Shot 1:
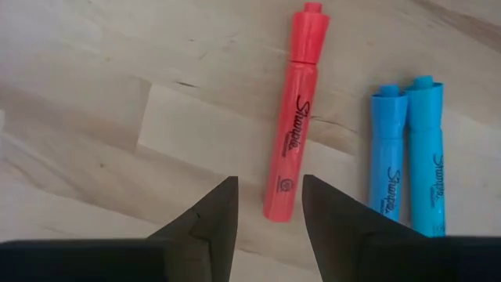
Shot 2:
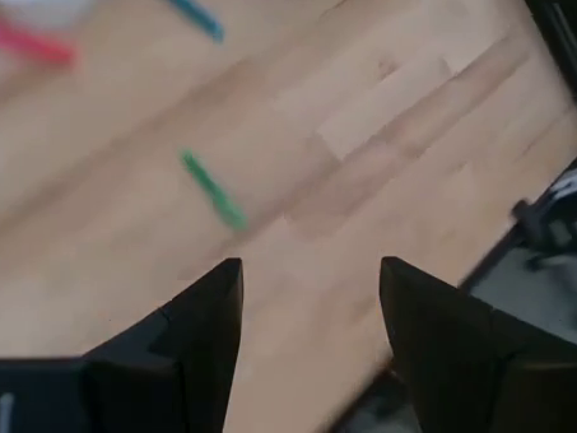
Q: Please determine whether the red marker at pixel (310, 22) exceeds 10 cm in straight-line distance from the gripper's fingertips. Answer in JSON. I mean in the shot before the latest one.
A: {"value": false}
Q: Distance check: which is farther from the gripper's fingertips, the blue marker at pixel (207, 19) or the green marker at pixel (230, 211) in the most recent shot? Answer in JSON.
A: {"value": "blue marker"}
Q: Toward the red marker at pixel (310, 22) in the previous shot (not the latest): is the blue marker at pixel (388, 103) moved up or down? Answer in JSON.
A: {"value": "up"}
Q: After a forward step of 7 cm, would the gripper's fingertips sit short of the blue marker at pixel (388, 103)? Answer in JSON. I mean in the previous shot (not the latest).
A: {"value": false}
